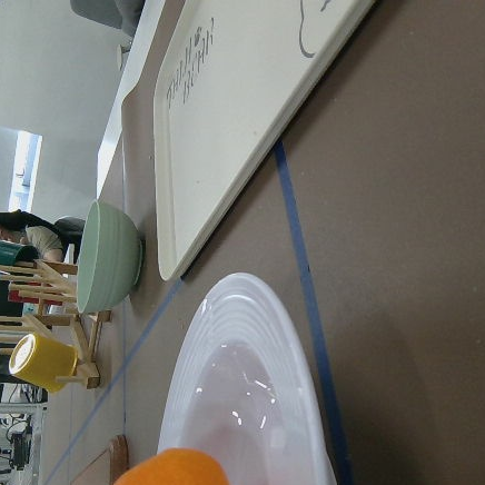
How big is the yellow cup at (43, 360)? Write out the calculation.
Real size ≈ 9.3 cm
Opposite edges: (14, 347), (72, 374)
Size in pixels = √((72 − 14)² + (374 − 347)²) = 64 px
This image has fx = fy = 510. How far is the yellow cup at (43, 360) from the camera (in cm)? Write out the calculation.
Distance from the camera = focal length × real size ÷ size in pixels = 510 × 9.3 ÷ 64 = 74.1 cm
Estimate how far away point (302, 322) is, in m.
0.271
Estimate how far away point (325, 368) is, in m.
0.246
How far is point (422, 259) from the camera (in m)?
0.199
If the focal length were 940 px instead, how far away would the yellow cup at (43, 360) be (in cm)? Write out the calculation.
Distance from the camera = focal length × real size ÷ size in pixels = 940 × 9.3 ÷ 64 = 136.6 cm
